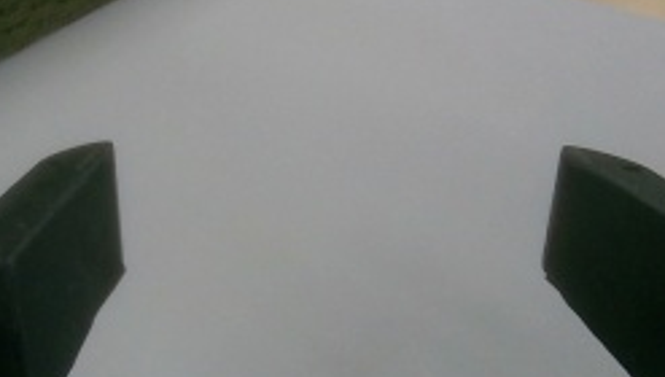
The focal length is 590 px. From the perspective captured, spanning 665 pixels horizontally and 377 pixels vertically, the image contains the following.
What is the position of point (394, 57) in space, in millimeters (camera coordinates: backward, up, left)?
(-388, 87, -40)

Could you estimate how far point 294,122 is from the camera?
34.2 centimetres

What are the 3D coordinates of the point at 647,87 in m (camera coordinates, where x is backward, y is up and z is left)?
(-0.362, 0.061, -0.187)

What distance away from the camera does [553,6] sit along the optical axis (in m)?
0.430

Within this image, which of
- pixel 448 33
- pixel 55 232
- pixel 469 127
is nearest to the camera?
pixel 55 232

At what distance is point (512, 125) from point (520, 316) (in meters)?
0.124

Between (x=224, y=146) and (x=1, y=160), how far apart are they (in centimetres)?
12.9

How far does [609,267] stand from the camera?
91 mm

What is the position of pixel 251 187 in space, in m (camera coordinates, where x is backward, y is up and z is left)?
(-0.306, 0.001, 0.043)

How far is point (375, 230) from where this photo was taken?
11.28 inches

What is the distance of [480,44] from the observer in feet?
1.306

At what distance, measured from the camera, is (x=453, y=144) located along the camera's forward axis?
0.329 meters

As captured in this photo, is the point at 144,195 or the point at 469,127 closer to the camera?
the point at 144,195

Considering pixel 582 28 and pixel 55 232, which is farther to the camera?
pixel 582 28

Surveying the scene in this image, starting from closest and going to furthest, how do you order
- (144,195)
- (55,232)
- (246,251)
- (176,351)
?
1. (55,232)
2. (176,351)
3. (246,251)
4. (144,195)

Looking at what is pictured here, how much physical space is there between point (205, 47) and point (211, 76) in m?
0.036

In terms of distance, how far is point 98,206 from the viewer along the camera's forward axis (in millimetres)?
86

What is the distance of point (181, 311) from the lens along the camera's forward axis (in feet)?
0.836

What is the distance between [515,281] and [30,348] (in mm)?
230

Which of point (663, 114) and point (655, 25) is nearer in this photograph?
point (663, 114)

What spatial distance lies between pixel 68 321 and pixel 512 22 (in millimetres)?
398

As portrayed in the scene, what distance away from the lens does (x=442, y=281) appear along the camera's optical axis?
26.7 cm

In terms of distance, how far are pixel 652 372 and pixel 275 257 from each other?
0.203 metres
